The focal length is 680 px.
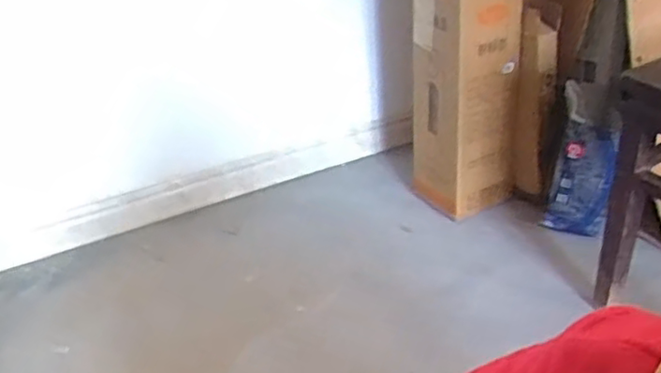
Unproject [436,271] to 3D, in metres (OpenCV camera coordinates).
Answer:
(0.253, 0.202, 1.632)

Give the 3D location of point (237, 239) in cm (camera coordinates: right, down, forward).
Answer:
(-23.6, 13.4, 173.0)

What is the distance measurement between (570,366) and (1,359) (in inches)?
55.75

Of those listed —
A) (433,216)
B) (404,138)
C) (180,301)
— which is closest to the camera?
(180,301)

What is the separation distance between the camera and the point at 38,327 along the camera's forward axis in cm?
145.9

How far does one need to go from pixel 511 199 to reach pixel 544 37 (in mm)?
436

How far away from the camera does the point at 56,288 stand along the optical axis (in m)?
1.587

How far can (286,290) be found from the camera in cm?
153.2

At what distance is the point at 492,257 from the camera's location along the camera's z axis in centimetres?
166.5

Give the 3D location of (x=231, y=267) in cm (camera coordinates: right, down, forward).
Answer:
(-23.5, 19.3, 163.0)

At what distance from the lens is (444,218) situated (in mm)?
1777

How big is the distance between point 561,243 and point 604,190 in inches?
6.50

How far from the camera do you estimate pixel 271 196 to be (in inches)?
74.81

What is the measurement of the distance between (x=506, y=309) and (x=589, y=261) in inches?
10.68

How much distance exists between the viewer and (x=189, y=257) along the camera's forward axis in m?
1.683

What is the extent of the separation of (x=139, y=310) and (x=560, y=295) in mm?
934

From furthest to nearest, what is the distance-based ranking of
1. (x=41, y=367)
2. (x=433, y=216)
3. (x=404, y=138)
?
1. (x=404, y=138)
2. (x=433, y=216)
3. (x=41, y=367)

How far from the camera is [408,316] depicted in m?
1.532

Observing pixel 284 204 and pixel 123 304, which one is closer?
pixel 123 304

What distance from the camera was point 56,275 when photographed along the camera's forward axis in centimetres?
163.1

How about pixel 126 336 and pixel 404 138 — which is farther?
pixel 404 138

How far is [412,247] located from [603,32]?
2.733ft

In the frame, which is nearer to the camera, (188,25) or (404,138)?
(188,25)
